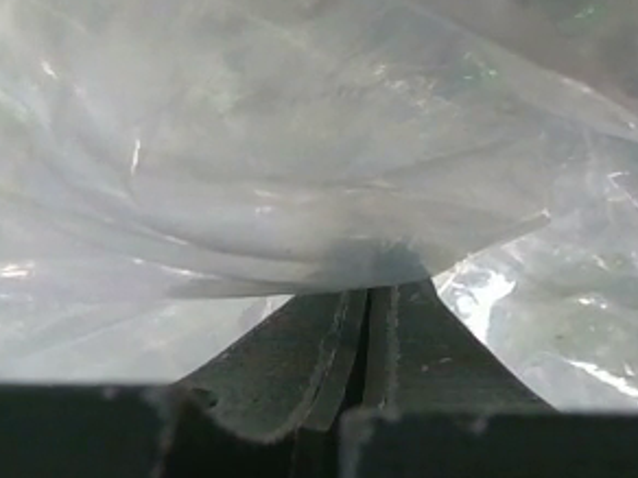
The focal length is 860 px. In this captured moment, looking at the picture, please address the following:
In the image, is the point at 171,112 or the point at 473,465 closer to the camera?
the point at 473,465

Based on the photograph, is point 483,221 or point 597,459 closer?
point 597,459

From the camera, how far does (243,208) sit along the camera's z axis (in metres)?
0.19

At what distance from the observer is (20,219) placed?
0.21m

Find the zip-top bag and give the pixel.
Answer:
(158,9)

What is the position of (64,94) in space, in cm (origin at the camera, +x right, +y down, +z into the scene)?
(-4.8, -2.8, 16.8)

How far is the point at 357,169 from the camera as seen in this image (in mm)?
182

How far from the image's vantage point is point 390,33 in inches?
5.86

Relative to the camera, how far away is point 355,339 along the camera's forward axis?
96 mm

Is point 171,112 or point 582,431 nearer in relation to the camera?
point 582,431

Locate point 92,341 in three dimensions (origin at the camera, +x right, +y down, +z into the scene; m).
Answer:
(-0.064, 0.029, 0.258)

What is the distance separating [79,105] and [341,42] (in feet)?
0.18

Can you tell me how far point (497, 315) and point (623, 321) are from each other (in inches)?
1.39

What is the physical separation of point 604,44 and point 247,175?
0.08 metres

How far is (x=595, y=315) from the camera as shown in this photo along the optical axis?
0.23m

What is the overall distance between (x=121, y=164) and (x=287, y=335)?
0.10 m

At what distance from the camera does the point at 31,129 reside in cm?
17.8

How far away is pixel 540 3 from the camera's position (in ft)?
0.45
